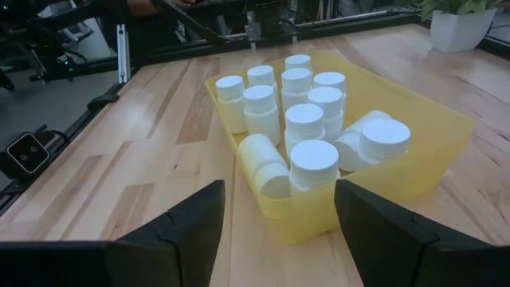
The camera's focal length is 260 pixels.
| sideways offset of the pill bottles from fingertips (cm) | right by 3.5 |
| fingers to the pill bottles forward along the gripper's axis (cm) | 13.7 |
